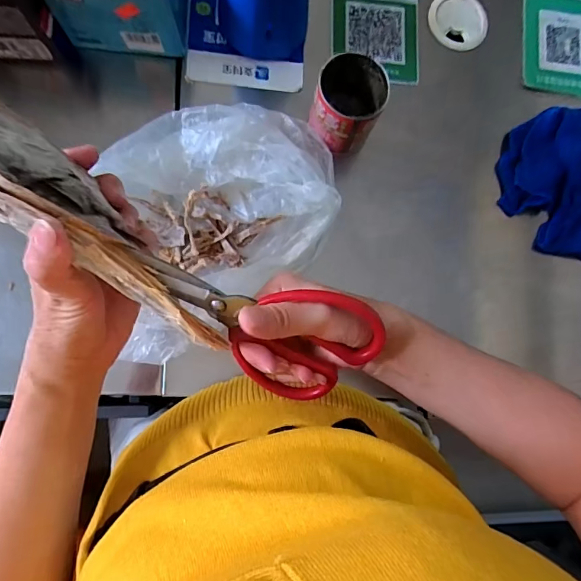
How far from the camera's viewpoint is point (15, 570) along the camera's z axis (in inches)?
9.22

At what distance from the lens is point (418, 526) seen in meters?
0.155

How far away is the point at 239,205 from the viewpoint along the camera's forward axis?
402 mm

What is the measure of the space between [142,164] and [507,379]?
334 mm

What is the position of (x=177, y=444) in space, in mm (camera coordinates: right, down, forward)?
(-81, 111, 302)

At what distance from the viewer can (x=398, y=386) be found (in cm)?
30.4

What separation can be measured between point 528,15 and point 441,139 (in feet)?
0.658

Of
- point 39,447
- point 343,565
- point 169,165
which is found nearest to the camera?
point 343,565

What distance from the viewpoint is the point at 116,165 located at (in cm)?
35.0

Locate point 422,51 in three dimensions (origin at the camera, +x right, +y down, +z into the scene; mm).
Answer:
(147, -265, 467)

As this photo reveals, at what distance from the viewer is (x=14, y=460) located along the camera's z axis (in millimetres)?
252

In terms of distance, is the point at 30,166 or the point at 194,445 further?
the point at 194,445

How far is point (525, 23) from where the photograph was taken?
0.485 metres

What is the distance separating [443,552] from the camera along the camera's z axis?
14.3 cm

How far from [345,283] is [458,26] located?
0.318m

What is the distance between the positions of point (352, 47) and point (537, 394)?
1.302 feet

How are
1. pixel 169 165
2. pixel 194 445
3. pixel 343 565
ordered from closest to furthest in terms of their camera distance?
pixel 343 565, pixel 194 445, pixel 169 165

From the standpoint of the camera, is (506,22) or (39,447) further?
(506,22)

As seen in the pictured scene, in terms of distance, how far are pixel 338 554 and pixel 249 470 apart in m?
0.099

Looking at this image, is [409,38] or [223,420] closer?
[223,420]

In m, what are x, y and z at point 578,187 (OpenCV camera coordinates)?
(0.314, -0.112, 0.445)

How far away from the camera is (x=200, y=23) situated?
0.447m

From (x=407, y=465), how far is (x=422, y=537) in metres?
0.110
